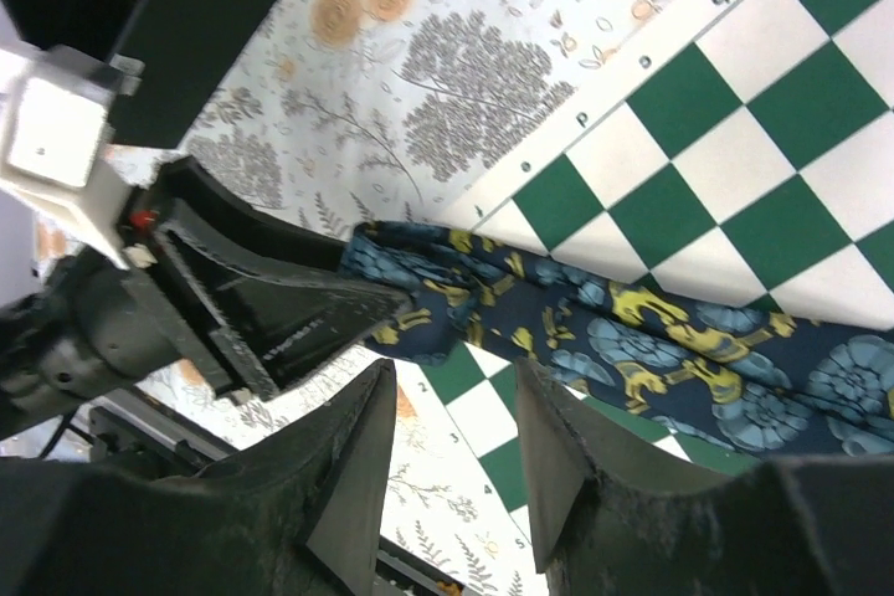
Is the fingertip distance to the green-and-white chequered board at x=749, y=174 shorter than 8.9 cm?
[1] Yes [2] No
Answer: 2
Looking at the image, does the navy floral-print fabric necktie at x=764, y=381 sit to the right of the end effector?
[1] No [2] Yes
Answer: 2
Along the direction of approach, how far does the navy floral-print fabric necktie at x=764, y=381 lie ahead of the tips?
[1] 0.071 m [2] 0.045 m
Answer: 2
